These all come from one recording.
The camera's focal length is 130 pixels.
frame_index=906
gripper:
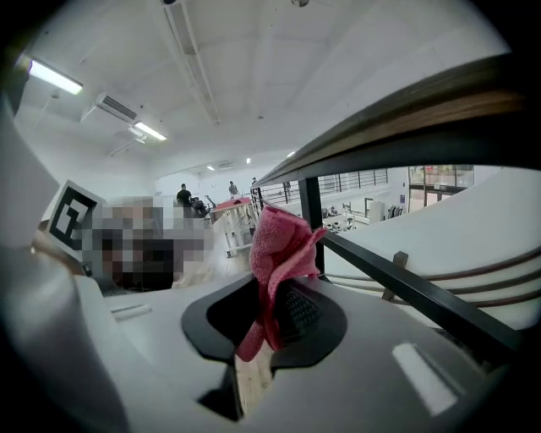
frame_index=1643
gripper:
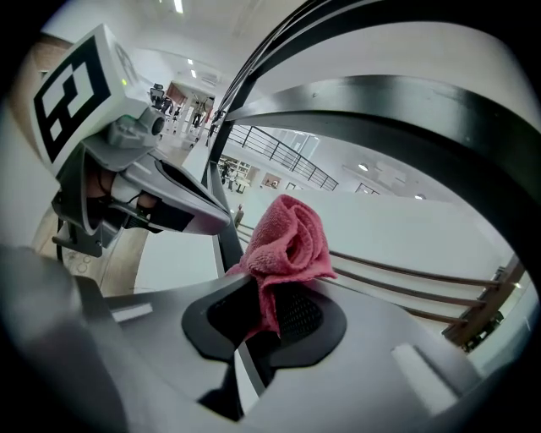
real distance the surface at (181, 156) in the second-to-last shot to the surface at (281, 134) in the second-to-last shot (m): 3.46
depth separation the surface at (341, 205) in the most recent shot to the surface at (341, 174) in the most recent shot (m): 5.22
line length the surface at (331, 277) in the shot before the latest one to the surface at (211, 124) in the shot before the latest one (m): 5.26
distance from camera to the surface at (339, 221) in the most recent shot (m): 1.31
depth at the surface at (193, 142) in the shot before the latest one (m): 3.41
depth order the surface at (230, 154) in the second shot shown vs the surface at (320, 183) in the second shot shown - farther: surface at (320, 183) in the second shot shown
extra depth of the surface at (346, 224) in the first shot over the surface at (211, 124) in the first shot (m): 2.01
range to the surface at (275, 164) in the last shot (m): 4.49
